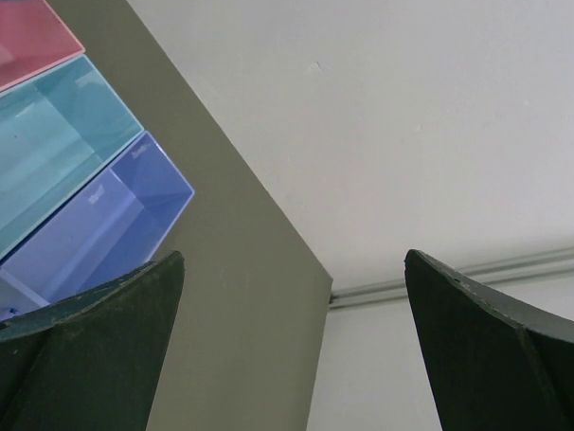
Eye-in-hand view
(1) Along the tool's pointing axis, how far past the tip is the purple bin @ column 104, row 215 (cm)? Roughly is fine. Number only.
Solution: 14
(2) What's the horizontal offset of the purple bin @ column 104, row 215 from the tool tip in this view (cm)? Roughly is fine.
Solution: left 18
